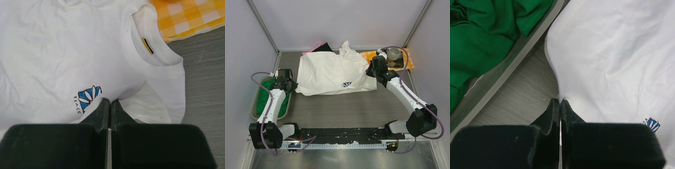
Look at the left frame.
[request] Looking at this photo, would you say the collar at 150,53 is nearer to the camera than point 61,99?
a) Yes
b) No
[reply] a)
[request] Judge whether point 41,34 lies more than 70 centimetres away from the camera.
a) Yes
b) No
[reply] b)
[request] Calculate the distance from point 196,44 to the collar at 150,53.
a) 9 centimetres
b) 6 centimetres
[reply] a)
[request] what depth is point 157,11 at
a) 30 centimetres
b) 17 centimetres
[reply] a)
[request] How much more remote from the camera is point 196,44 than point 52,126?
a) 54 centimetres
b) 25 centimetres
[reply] b)
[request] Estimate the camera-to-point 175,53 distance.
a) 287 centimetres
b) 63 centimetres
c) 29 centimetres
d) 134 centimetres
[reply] c)
